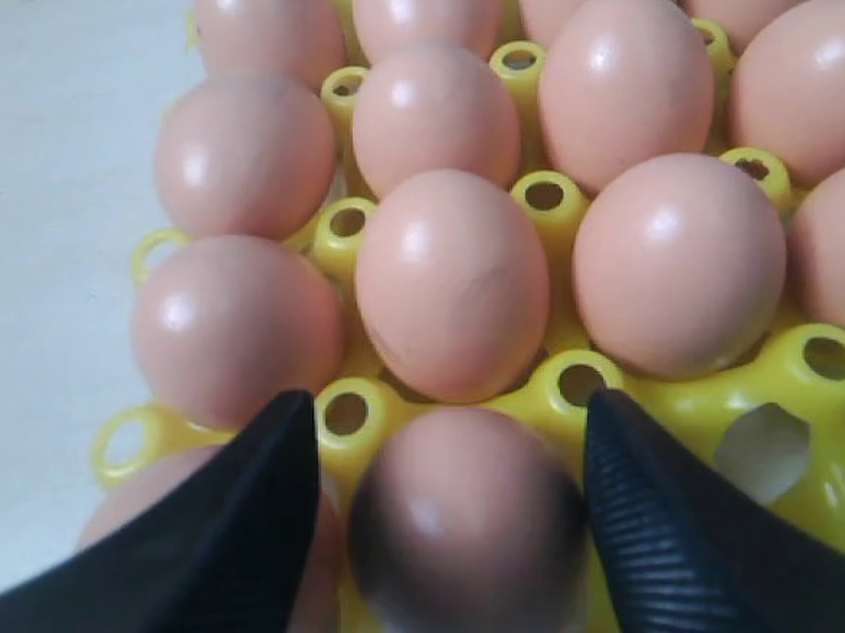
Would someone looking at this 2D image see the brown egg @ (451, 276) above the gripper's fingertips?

yes

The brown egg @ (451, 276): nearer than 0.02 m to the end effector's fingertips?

no

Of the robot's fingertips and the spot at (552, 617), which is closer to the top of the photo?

the robot's fingertips

